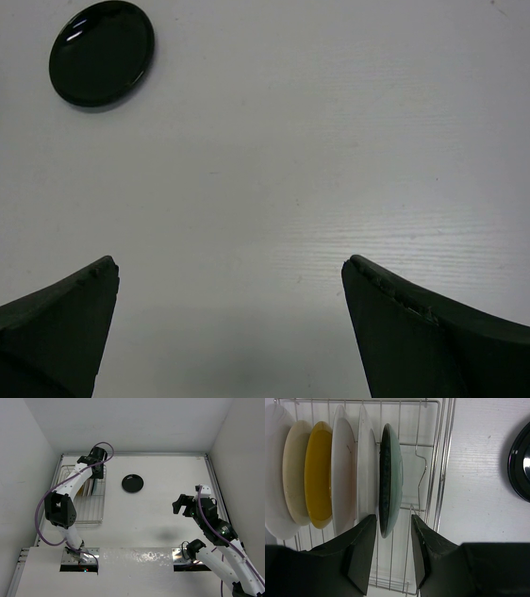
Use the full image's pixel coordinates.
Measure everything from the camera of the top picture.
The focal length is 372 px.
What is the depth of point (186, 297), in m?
0.384
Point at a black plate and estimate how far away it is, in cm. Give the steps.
Location: (102, 52)
Opposite edges: (60, 96), (143, 13)
Span in pixels = sqrt((143 - 60)^2 + (96 - 13)^2) = 117 px
Physical span ≈ 14.7 cm
Depth = focal length * physical span / span in pixels = 372 * 14.7 / 117 = 46.7 cm
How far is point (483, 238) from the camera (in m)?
0.329
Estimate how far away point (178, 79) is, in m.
0.443
